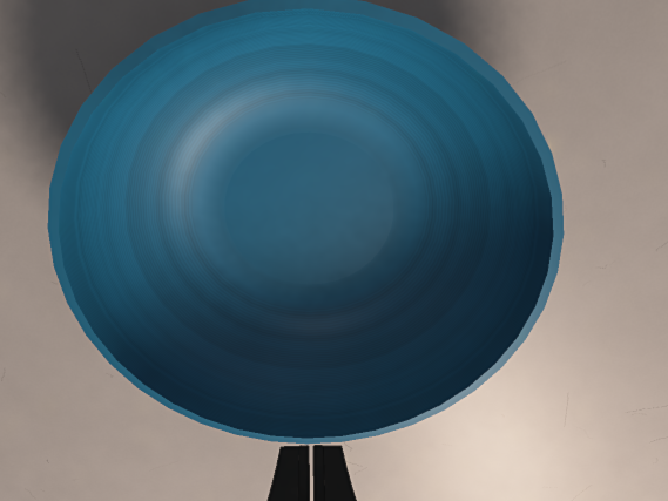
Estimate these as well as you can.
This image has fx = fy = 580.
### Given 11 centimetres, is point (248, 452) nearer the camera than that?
no

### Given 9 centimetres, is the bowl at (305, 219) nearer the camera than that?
no

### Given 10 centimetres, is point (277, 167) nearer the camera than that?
no

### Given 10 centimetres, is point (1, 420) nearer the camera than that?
no

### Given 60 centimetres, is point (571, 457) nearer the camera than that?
yes

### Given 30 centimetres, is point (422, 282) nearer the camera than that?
yes

